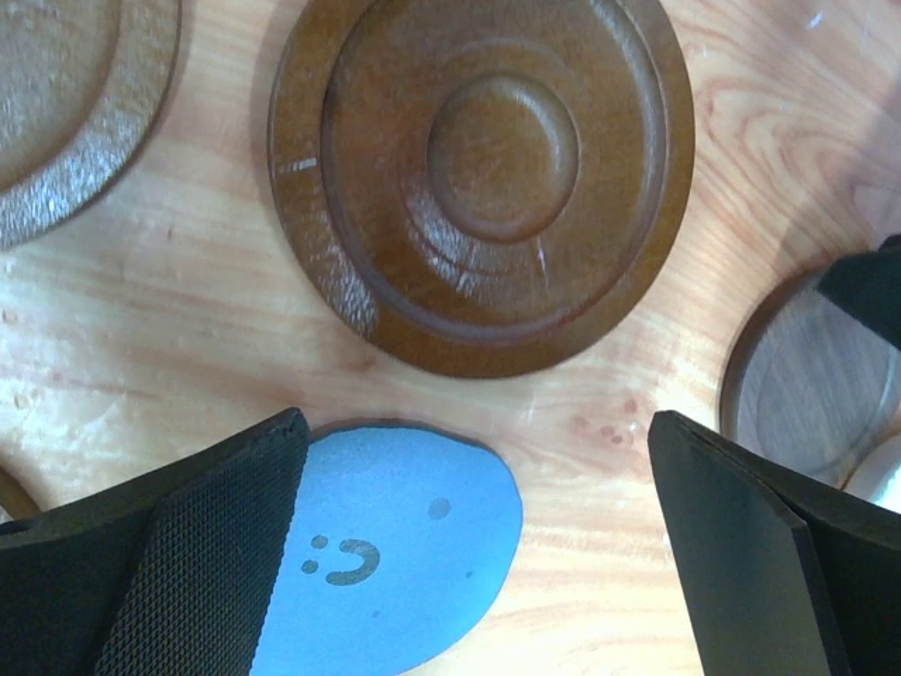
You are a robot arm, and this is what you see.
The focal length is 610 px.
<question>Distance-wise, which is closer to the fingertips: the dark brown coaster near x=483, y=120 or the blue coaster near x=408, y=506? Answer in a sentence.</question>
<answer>I'd say the blue coaster.</answer>
